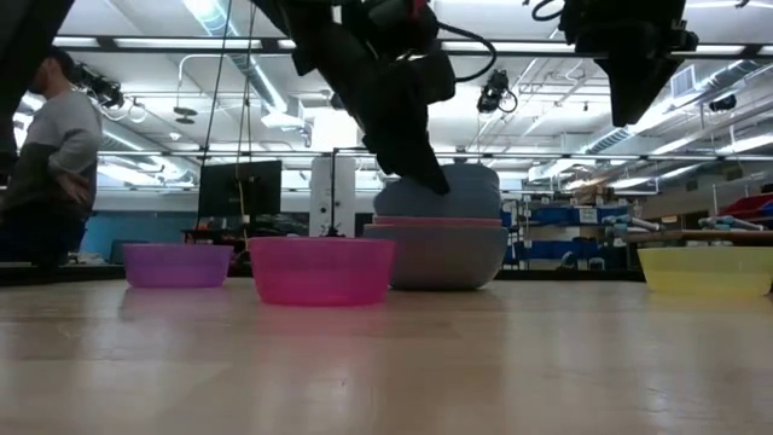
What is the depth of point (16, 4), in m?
0.381
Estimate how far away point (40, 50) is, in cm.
41.0
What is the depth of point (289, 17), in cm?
41.0
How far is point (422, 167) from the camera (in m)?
0.373
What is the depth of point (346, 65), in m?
0.394
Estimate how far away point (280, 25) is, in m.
0.445
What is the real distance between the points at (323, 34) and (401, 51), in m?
0.086
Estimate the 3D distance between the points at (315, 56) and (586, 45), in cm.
26.5
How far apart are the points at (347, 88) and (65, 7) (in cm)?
31.8
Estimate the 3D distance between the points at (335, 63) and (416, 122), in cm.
10.9
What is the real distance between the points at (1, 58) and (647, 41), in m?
0.594
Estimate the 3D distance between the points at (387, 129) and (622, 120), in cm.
26.7
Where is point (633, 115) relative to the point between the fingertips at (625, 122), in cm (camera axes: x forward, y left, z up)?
0.5, -1.3, 0.9
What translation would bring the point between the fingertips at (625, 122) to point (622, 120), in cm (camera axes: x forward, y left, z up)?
-1.7, 1.3, -0.1
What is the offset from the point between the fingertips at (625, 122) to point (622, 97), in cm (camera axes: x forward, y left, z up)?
-2.9, 2.0, 2.0
